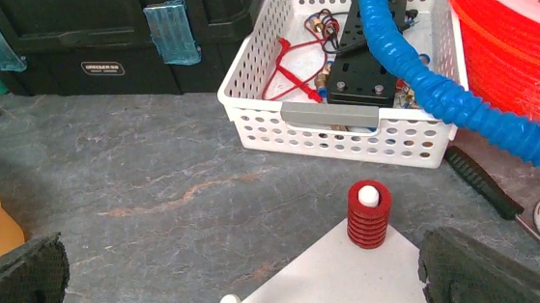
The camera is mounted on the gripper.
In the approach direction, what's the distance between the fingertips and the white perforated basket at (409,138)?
207 millimeters

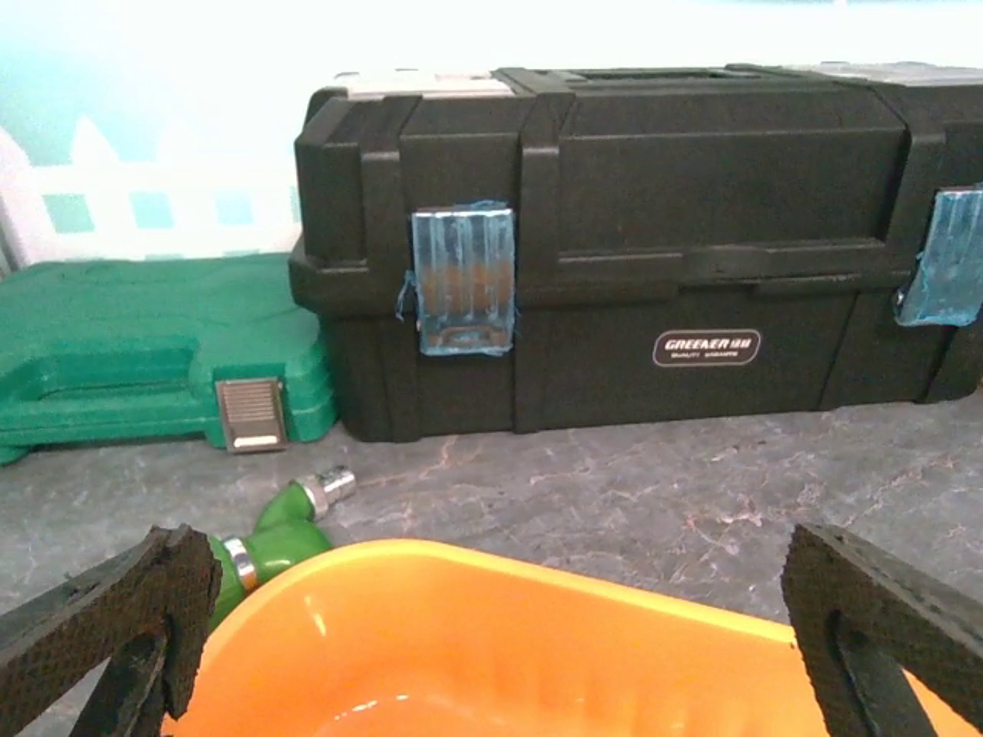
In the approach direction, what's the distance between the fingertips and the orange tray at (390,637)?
76 millimeters

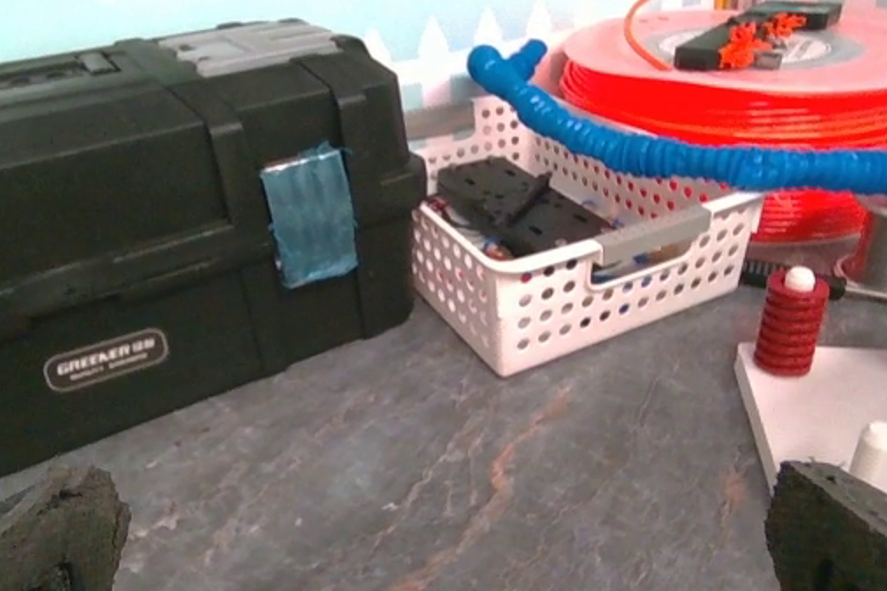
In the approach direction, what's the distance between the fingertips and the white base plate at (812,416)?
220 millimeters

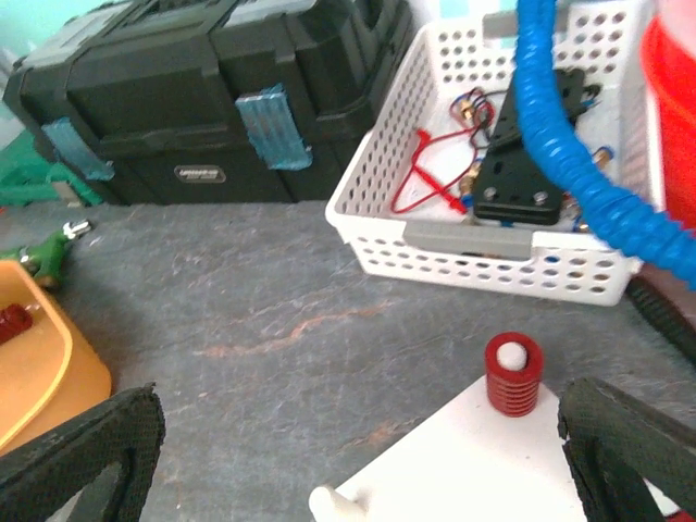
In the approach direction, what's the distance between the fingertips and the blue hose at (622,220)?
126 millimeters

